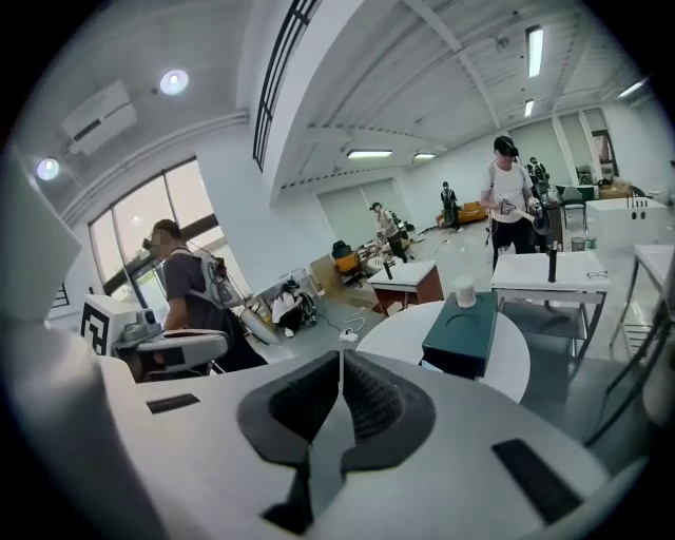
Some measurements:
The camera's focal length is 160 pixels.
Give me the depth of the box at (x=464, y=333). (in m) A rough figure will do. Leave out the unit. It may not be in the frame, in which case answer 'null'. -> 0.3
